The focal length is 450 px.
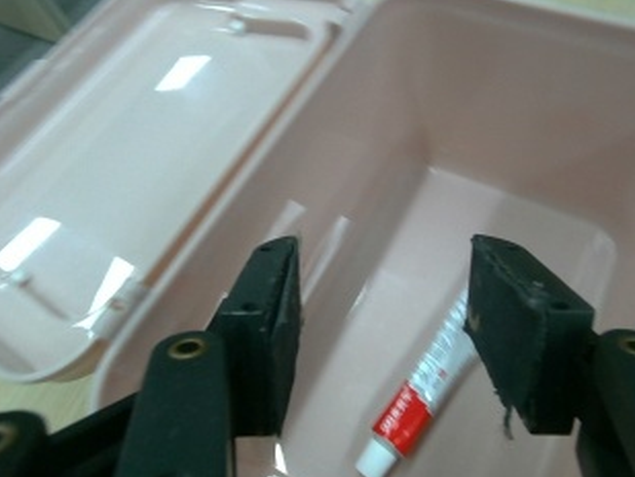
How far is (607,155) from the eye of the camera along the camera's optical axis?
8.45 inches

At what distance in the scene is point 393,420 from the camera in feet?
0.71

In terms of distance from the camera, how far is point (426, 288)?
261 millimetres

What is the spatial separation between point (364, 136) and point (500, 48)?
0.08 m

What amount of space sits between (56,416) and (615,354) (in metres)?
0.29

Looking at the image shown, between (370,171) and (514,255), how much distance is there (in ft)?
0.60

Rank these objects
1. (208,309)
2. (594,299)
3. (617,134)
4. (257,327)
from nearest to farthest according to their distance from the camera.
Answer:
(257,327) < (208,309) < (617,134) < (594,299)

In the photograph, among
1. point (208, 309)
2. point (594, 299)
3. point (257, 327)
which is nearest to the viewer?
point (257, 327)

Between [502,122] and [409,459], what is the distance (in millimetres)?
183

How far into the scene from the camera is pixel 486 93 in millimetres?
226

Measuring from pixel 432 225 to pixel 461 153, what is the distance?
4.8 centimetres

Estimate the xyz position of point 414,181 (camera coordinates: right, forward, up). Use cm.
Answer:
(6.5, 29.6, 3.8)

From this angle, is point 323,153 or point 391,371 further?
point 391,371

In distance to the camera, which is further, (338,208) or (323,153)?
(338,208)

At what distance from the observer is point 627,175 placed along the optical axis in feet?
0.71

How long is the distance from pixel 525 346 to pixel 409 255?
0.664 ft

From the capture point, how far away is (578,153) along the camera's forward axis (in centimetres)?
22.4

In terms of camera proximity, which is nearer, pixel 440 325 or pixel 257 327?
pixel 257 327

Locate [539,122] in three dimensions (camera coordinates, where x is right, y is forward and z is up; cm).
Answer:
(11.5, 22.3, 6.0)

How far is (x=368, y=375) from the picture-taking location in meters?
0.24

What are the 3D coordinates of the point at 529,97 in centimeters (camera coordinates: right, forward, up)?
(10.6, 21.5, 7.0)

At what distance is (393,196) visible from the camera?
293 mm

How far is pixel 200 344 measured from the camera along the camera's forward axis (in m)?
0.07
